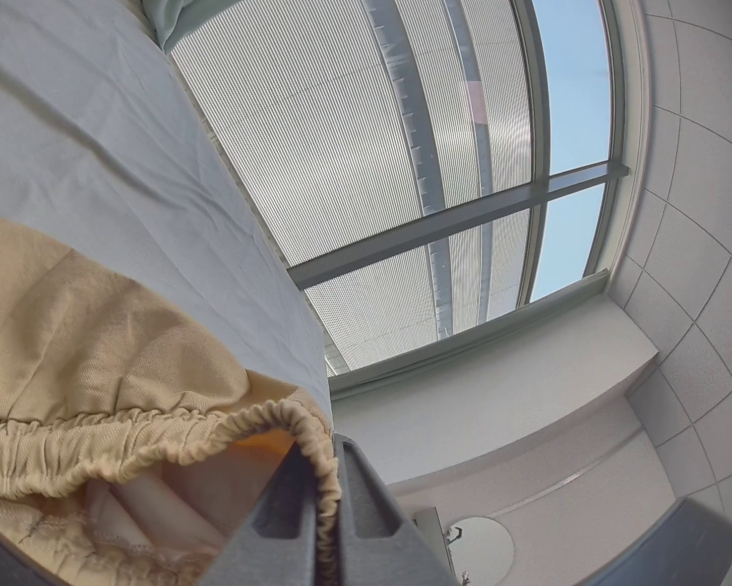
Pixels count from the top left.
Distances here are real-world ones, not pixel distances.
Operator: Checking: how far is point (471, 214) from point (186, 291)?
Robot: 144.6 cm
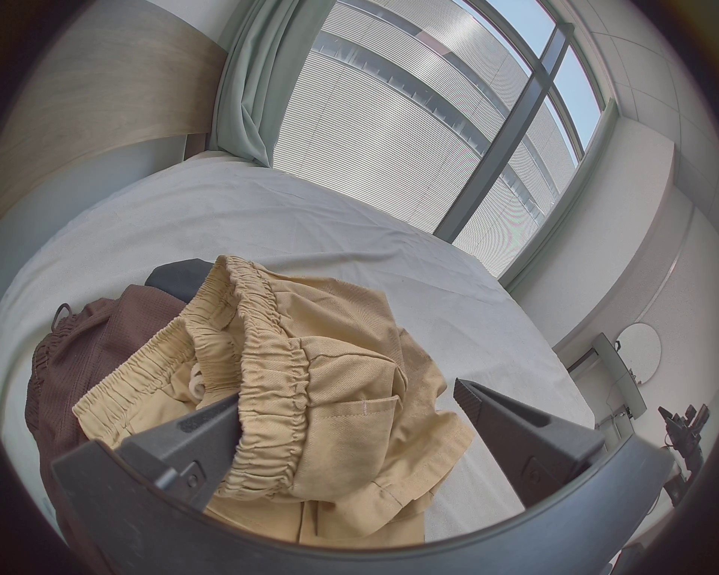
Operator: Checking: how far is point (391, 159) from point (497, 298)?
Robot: 96.0 cm
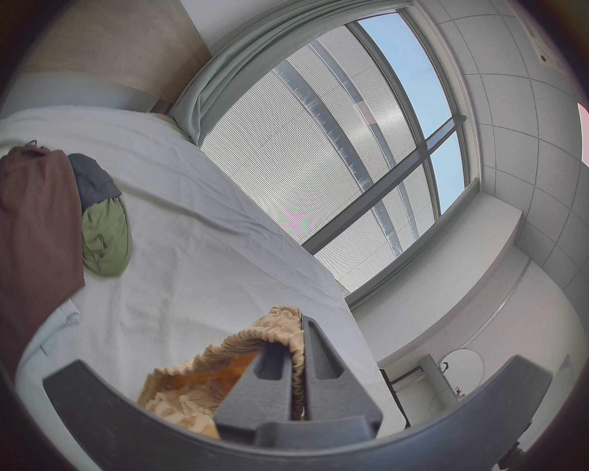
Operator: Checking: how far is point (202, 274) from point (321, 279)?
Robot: 95.2 cm
